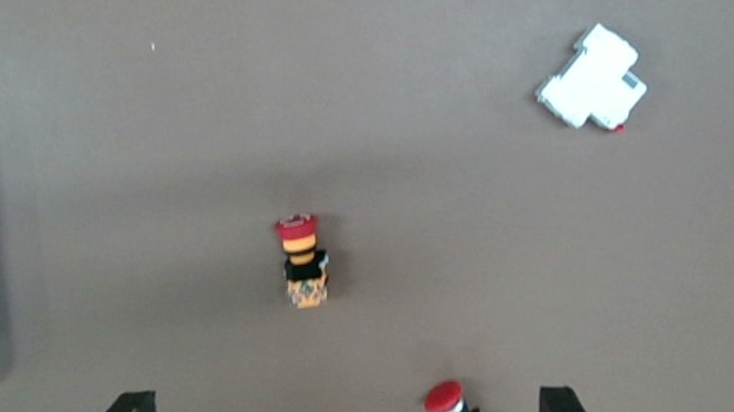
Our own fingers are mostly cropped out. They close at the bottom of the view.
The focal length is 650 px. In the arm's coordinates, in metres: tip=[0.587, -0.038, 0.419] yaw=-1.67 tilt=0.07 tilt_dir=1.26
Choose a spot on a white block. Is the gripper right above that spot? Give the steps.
White block: at (594, 79)
Where the gripper would land: (407, 184)
Gap right in the picture ≈ 0.154 m
Gap up in the picture ≈ 0.091 m
Picture right, in the arm's axes = (cos(yaw), sin(yaw)) = (cos(-1.67), sin(-1.67)) = (-0.099, -0.995)
Picture up, in the arm's axes = (-sin(yaw), cos(yaw)) = (0.995, -0.099)
Move = gap right × picture right + gap up × picture up = 0.154 × (-0.099, -0.995) + 0.091 × (0.995, -0.099) = (0.075, -0.162) m
Target = tip + move = (0.587, -0.038) + (0.075, -0.162) = (0.662, -0.200) m
Distance to move = √(0.075² + (-0.162)²) = 0.179 m
Lined up (within 0.02 m)? 0.179 ≥ 0.02, so no
